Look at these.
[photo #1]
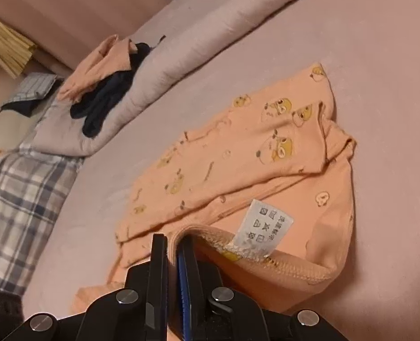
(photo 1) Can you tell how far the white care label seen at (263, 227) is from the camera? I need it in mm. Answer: about 117 millimetres
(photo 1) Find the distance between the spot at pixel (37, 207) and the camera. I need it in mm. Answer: about 780 millimetres
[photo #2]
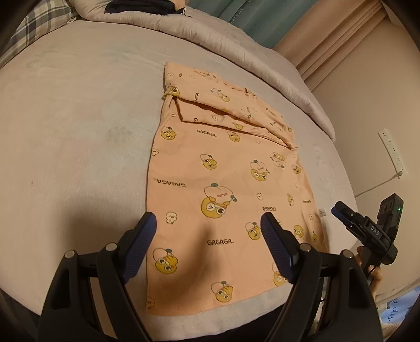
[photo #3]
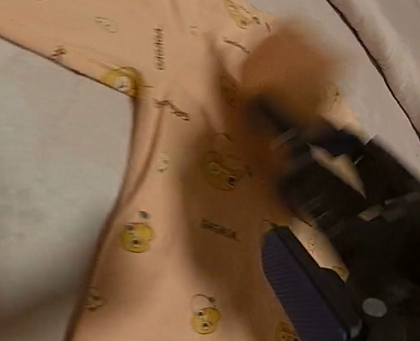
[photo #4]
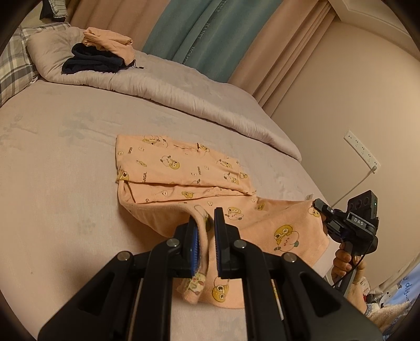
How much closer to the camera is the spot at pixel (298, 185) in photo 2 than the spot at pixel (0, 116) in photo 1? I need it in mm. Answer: 807 millimetres
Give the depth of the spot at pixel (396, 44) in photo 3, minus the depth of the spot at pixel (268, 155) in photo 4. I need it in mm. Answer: -143 millimetres
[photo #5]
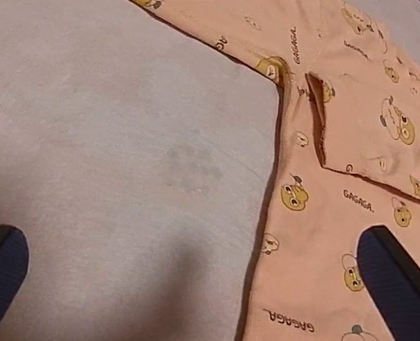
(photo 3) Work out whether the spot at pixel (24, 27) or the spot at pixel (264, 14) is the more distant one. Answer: the spot at pixel (264, 14)
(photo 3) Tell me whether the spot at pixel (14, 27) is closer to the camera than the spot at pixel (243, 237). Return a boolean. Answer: true
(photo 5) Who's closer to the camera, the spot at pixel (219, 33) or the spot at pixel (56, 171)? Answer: the spot at pixel (56, 171)
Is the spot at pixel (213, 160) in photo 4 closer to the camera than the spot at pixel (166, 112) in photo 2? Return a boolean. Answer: false
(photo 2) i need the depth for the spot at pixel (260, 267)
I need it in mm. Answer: about 169 millimetres
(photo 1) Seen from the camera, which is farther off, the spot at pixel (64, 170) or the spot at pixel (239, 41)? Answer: the spot at pixel (64, 170)
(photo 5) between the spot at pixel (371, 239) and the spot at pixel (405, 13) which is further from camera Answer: the spot at pixel (405, 13)
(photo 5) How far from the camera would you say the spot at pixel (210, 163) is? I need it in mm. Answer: about 205 millimetres
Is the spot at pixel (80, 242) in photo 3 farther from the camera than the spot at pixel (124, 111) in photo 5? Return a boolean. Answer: false
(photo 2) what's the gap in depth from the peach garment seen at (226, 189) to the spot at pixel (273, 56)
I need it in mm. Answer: about 668 millimetres
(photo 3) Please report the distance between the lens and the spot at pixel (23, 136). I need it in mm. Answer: about 150 millimetres
